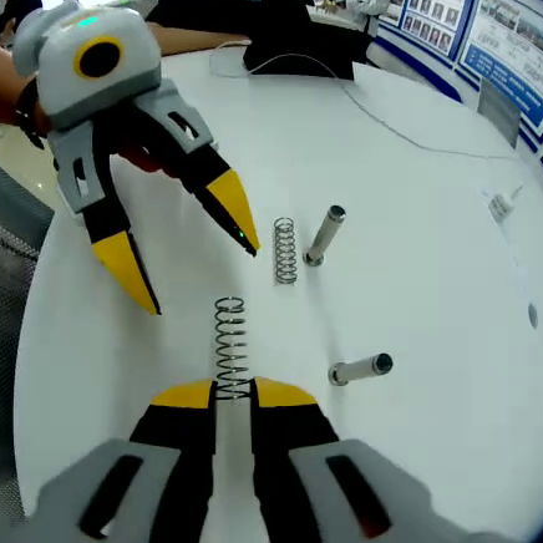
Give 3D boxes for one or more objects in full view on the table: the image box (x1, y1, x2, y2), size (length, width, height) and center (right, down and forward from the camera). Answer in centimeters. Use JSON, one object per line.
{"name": "metal pin", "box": [329, 354, 394, 386], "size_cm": [1.5, 1.3, 5.7], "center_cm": [5.1, 5.9, 14.4]}
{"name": "metal pin", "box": [304, 205, 346, 267], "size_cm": [1.2, 1.0, 5.8], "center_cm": [3.6, -2.2, 18.2]}

